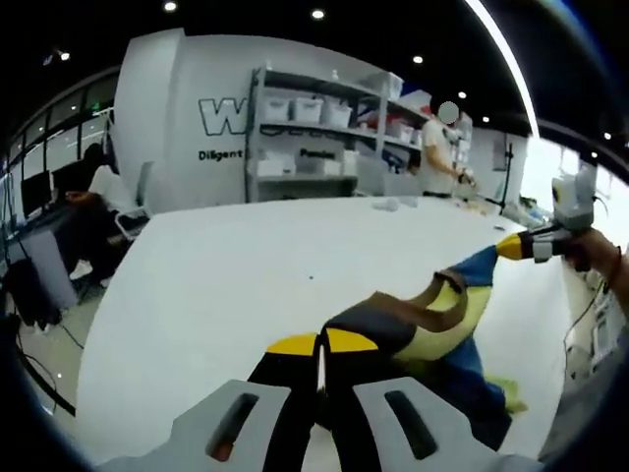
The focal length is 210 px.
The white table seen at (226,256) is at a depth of 479mm.
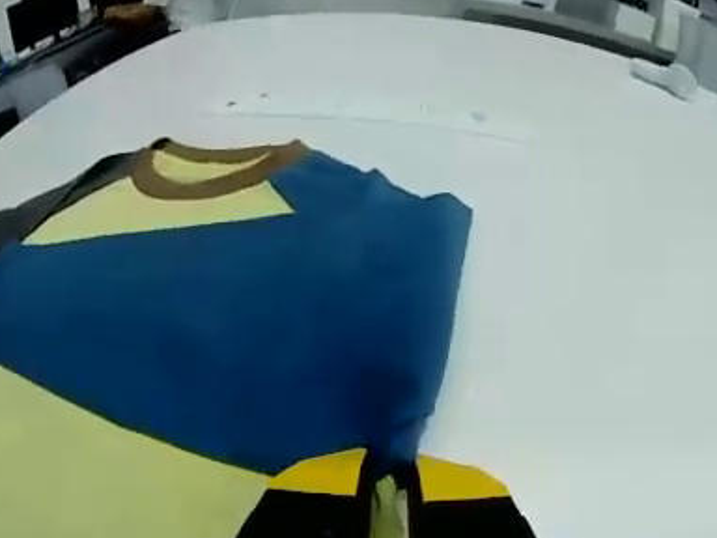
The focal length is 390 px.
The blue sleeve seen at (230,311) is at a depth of 156mm.
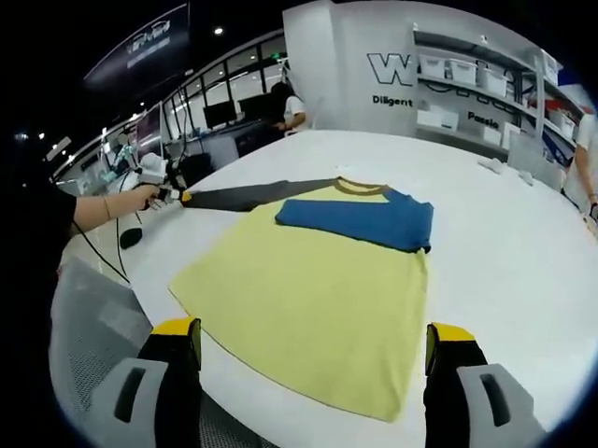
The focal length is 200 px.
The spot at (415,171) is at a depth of 514mm.
